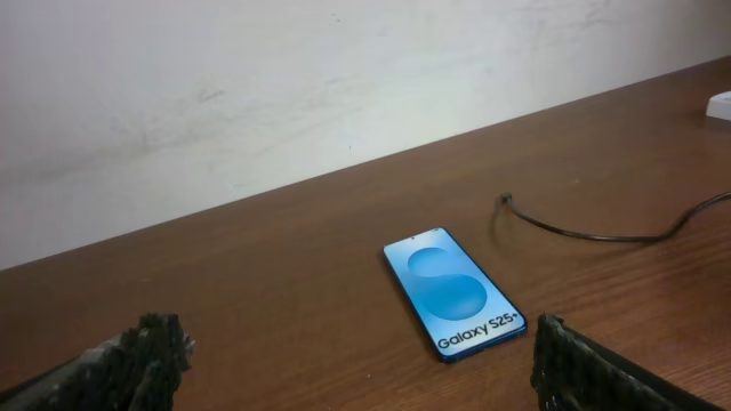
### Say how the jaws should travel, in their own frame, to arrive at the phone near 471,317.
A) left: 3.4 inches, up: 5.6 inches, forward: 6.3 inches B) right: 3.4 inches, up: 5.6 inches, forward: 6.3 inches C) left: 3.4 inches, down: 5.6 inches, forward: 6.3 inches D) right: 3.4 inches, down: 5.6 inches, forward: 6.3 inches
D

